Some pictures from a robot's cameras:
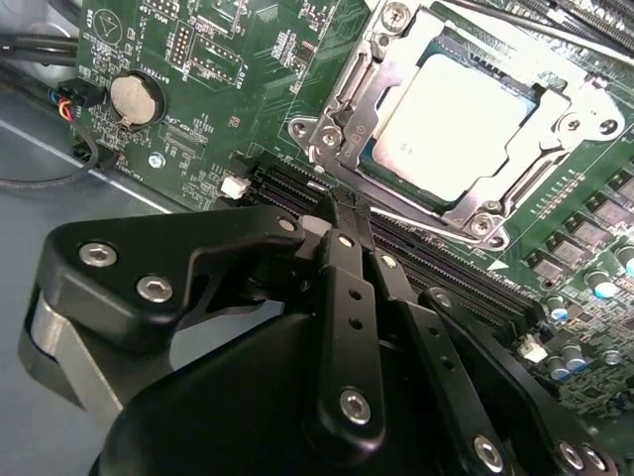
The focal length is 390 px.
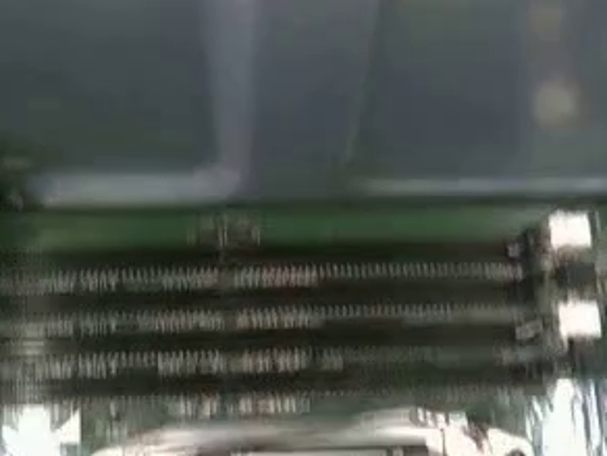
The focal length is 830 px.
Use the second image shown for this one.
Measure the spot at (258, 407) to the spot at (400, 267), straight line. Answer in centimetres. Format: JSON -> {"estimate_cm": 4.8}
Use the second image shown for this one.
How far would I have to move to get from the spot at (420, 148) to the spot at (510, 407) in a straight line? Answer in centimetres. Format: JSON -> {"estimate_cm": 6.4}
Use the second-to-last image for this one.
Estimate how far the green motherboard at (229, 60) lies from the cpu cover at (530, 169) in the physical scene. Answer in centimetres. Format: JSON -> {"estimate_cm": 11.9}
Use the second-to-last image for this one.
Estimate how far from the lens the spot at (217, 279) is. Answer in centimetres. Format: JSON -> {"estimate_cm": 9.4}
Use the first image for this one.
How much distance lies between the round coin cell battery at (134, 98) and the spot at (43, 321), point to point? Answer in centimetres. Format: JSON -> {"estimate_cm": 11.6}
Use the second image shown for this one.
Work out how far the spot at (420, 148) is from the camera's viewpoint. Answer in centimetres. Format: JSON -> {"estimate_cm": 18.2}
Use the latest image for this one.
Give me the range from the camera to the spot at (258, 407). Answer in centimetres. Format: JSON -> {"estimate_cm": 18.7}
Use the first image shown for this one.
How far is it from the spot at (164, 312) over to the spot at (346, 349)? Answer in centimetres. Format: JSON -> {"estimate_cm": 3.3}
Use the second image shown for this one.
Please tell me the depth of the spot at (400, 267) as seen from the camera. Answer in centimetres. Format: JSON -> {"estimate_cm": 20.0}
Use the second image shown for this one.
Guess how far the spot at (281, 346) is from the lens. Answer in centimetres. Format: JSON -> {"estimate_cm": 19.2}
